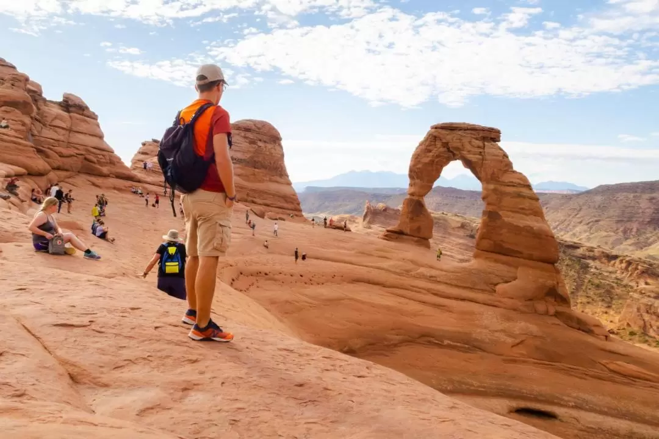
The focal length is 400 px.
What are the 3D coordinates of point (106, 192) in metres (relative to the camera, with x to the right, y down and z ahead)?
(-15.85, -1.89, 28.59)

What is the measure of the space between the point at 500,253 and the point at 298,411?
1922cm

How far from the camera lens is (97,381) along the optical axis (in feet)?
8.80

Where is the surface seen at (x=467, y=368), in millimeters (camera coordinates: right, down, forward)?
(5061, 5464, 14734)

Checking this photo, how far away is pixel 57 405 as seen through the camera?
2.05 m

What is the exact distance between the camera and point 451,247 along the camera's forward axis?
41.3 m

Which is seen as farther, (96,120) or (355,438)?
(96,120)

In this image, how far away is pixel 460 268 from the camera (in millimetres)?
19656

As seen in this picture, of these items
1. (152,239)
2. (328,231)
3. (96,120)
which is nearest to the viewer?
(152,239)

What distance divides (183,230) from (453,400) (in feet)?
72.1

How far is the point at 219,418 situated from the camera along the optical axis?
2520mm

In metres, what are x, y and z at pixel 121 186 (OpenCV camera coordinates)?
(-15.93, -2.55, 30.84)

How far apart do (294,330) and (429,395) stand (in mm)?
9482

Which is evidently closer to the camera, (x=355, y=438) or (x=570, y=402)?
(x=355, y=438)

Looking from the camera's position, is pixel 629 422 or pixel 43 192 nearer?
pixel 629 422

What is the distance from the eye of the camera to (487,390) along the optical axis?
13594mm

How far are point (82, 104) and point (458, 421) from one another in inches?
1544

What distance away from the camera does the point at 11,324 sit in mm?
3053

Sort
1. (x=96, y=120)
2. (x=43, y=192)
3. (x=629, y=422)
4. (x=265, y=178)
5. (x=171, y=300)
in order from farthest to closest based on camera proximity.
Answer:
(x=265, y=178) > (x=96, y=120) > (x=43, y=192) > (x=629, y=422) > (x=171, y=300)

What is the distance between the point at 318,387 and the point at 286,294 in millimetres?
12185

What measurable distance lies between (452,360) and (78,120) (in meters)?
33.2

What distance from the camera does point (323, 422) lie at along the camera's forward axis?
2834 millimetres

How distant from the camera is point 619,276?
3456cm
